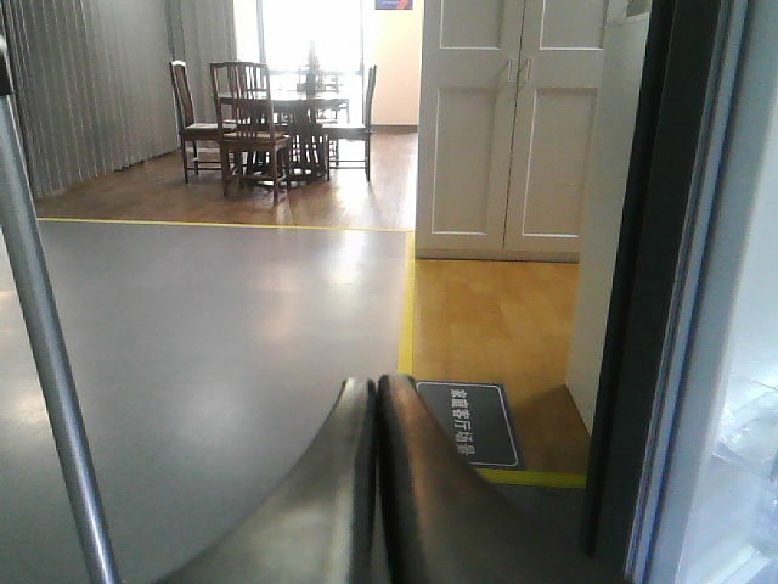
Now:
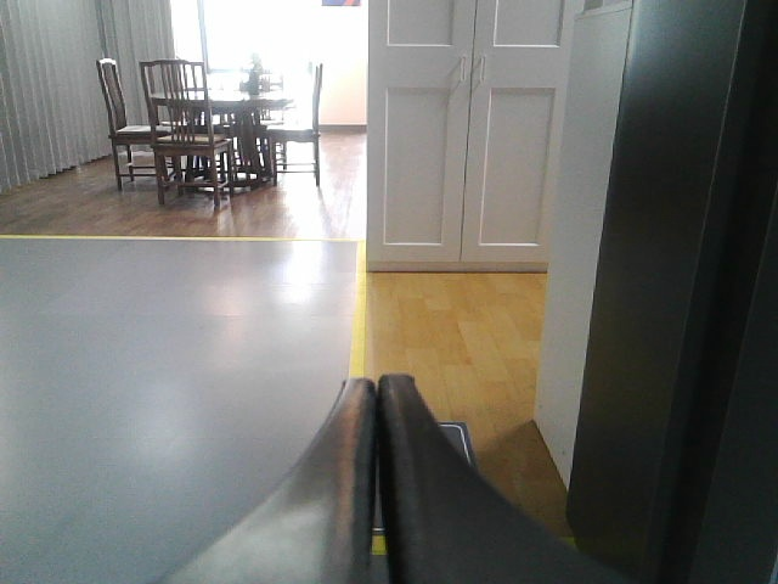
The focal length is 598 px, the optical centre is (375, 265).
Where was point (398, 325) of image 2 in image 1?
[443, 304]
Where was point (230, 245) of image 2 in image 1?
[288, 232]
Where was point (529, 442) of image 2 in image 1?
[560, 401]
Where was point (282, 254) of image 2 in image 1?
[336, 241]
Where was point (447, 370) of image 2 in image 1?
[488, 342]
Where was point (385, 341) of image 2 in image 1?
[432, 316]
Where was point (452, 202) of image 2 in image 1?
[497, 194]
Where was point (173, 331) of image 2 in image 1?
[242, 302]
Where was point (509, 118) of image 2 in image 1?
[553, 116]
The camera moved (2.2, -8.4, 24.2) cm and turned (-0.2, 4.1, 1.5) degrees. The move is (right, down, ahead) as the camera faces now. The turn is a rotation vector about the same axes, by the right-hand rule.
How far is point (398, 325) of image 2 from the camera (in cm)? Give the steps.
In image 1: (443, 304)
Lens distortion: small
Corrected for the turn = (443, 304) rotated by (0.2, -4.1, -1.5) degrees = (401, 300)
Shift in y = 300 - 325 = -25 px
Pixels from centre = 300 - 265 = 35 px
Depth = (focal length * move down - pixels from centre * move ahead) / shift = (598 * (-8.4) - 35 * 24.2) / (-25) = (-5023.2 - 847) / (-25) = -5870.2 / (-25) = 234.8 cm
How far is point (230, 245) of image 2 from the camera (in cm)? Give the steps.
In image 1: (288, 232)
Lens distortion: small
Corrected for the turn = (288, 232) rotated by (0.2, -4.1, -1.5) degrees = (243, 232)
Shift in x = 243 - 230 = 13 px
Pixels from centre = 243 - 375 = -132 px
Depth = (focal length * move right - pixels from centre * move ahead) / shift = (598 * 2.2 - (-132) * 24.2) / 13 = (1315.6 - (-3194.4)) / 13 = 4510 / 13 = 346.9 cm
